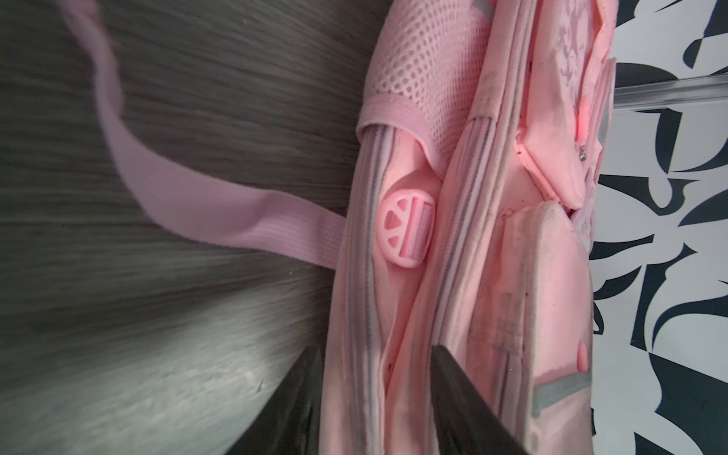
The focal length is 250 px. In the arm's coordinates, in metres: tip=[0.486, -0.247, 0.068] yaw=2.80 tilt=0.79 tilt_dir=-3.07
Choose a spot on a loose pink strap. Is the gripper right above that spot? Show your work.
Loose pink strap: at (197, 197)
Spot straight below the gripper: (303, 312)
Error right in the picture ~ -0.040 m
Error up in the picture ~ 0.058 m
Picture right, in the arm's axes = (cos(yaw), sin(yaw)) = (cos(2.80), sin(2.80)) = (-0.942, 0.335)
Picture up, in the arm's axes = (-sin(yaw), cos(yaw)) = (-0.335, -0.942)
Move = error right * picture right + error up * picture up = -0.040 * (-0.942, 0.335) + 0.058 * (-0.335, -0.942) = (0.018, -0.068) m
New position = tip + move = (0.486, -0.247) + (0.018, -0.068) = (0.504, -0.315) m
Length of the move = sqrt(0.018**2 + (-0.068)**2) = 0.070 m
Lined up (within 0.02 m)? 0.070 >= 0.02, so no
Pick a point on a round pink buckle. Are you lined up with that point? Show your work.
Round pink buckle: at (406, 228)
Spot straight below the gripper: (303, 312)
Error right in the picture ~ 0.019 m
Error up in the picture ~ 0.046 m
Picture right, in the arm's axes = (cos(yaw), sin(yaw)) = (cos(2.80), sin(2.80)) = (-0.942, 0.335)
Picture up, in the arm's axes = (-sin(yaw), cos(yaw)) = (-0.335, -0.942)
Move = error right * picture right + error up * picture up = 0.019 * (-0.942, 0.335) + 0.046 * (-0.335, -0.942) = (-0.033, -0.037) m
New position = tip + move = (0.486, -0.247) + (-0.033, -0.037) = (0.453, -0.284) m
Length of the move = sqrt((-0.033)**2 + (-0.037)**2) = 0.050 m
Lined up (within 0.02 m)? 0.050 >= 0.02, so no
